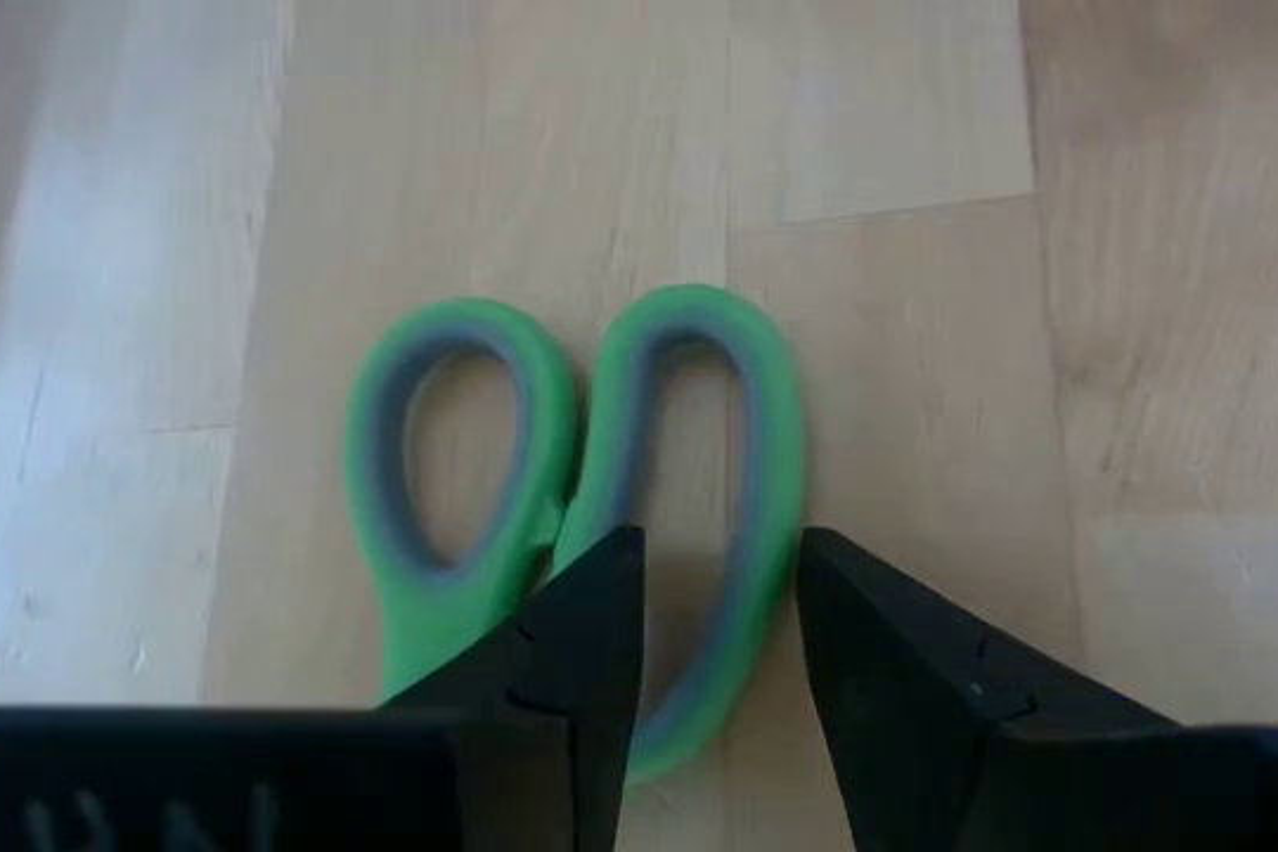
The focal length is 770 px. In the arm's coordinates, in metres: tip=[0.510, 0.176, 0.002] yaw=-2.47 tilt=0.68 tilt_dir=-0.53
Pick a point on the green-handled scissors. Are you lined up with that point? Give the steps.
Green-handled scissors: pixel (554, 462)
Going straight down, the gripper lands at: (725, 567)
Gap right in the picture ~ -0.022 m
Gap up in the picture ~ 0.015 m
Picture right, in the arm's axes = (cos(yaw), sin(yaw)) = (cos(-2.47), sin(-2.47)) = (-0.783, -0.622)
Picture up, in the arm's axes = (-sin(yaw), cos(yaw)) = (0.622, -0.783)
Move = gap right * picture right + gap up * picture up = -0.022 * (-0.783, -0.622) + 0.015 * (0.622, -0.783) = (0.027, 0.002) m
New position = tip + move = (0.510, 0.176) + (0.027, 0.002) = (0.537, 0.178) m
Length of the move = sqrt(0.027**2 + 0.002**2) = 0.027 m
Lined up (within 0.02 m)? 0.027 >= 0.02, so no
